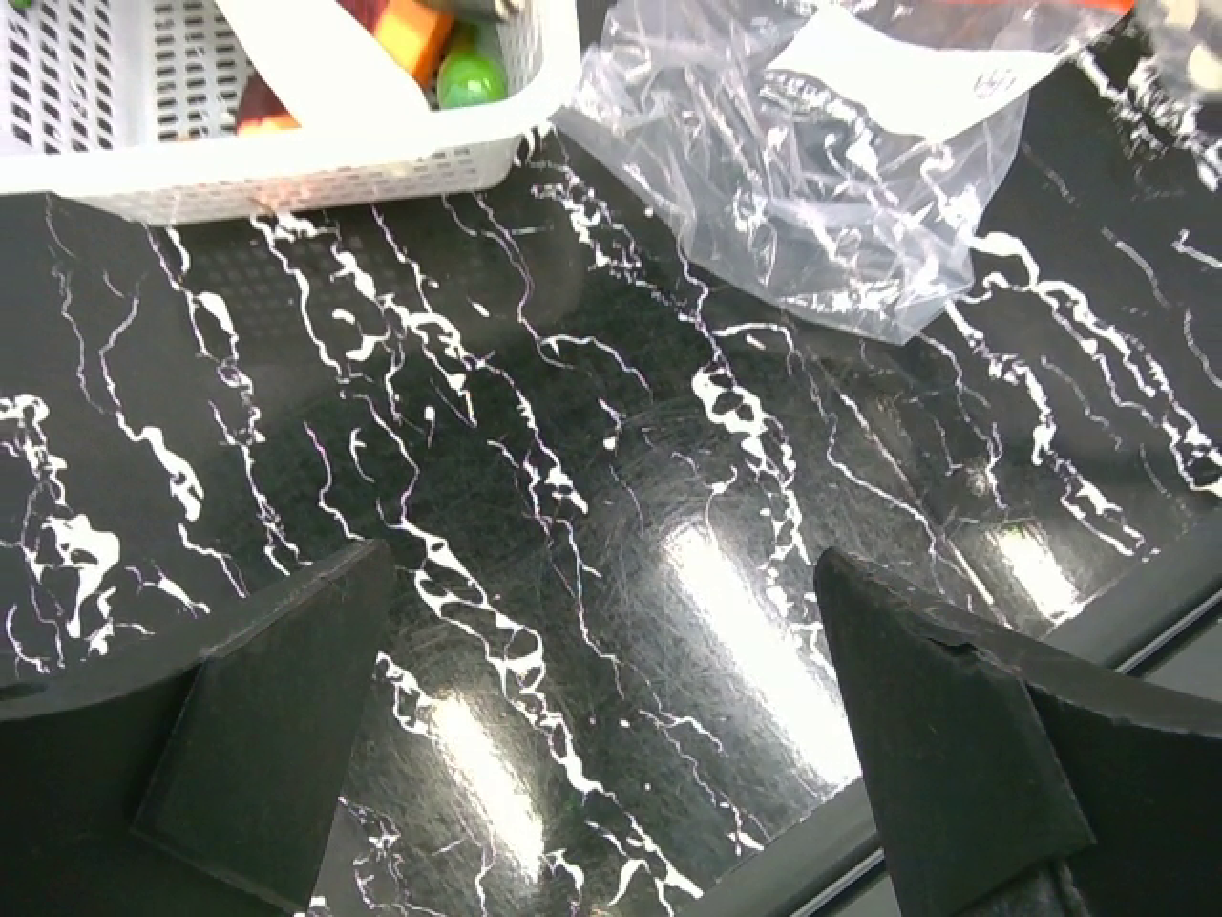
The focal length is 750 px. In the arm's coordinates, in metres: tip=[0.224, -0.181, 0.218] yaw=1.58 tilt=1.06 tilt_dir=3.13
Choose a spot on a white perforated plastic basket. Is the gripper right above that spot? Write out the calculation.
White perforated plastic basket: at (121, 90)
Spot straight below the gripper: (591, 592)
Gap right in the image ~ -0.248 m
Gap up in the image ~ 0.252 m
Image right, in the arm's axes = (cos(yaw), sin(yaw)) = (cos(1.58), sin(1.58)) = (-0.009, 1.000)
Image up, in the arm's axes = (-sin(yaw), cos(yaw)) = (-1.000, -0.009)
Move = gap right * image right + gap up * image up = -0.248 * (-0.009, 1.000) + 0.252 * (-1.000, -0.009) = (-0.250, -0.250) m
New position = tip + move = (0.224, -0.181) + (-0.250, -0.250) = (-0.026, -0.431) m
Length of the move = sqrt((-0.250)**2 + (-0.250)**2) = 0.354 m
Lined up (within 0.02 m)? 0.354 >= 0.02, so no
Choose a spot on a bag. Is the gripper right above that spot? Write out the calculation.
Bag: at (821, 148)
Spot straight below the gripper: (591, 592)
Gap right in the image ~ 0.121 m
Gap up in the image ~ 0.237 m
Image right, in the arm's axes = (cos(yaw), sin(yaw)) = (cos(1.58), sin(1.58)) = (-0.009, 1.000)
Image up, in the arm's axes = (-sin(yaw), cos(yaw)) = (-1.000, -0.009)
Move = gap right * image right + gap up * image up = 0.121 * (-0.009, 1.000) + 0.237 * (-1.000, -0.009) = (-0.238, 0.119) m
New position = tip + move = (0.224, -0.181) + (-0.238, 0.119) = (-0.014, -0.062) m
Length of the move = sqrt((-0.238)**2 + 0.119**2) = 0.266 m
Lined up (within 0.02 m)? 0.266 >= 0.02, so no
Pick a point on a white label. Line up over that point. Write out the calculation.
White label: at (919, 90)
Spot straight below the gripper: (591, 592)
Gap right in the image ~ 0.178 m
Gap up in the image ~ 0.274 m
Image right, in the arm's axes = (cos(yaw), sin(yaw)) = (cos(1.58), sin(1.58)) = (-0.009, 1.000)
Image up, in the arm's axes = (-sin(yaw), cos(yaw)) = (-1.000, -0.009)
Move = gap right * image right + gap up * image up = 0.178 * (-0.009, 1.000) + 0.274 * (-1.000, -0.009) = (-0.276, 0.176) m
New position = tip + move = (0.224, -0.181) + (-0.276, 0.176) = (-0.052, -0.005) m
Length of the move = sqrt((-0.276)**2 + 0.176**2) = 0.327 m
Already lined up (within 0.02 m)? 0.327 >= 0.02, so no
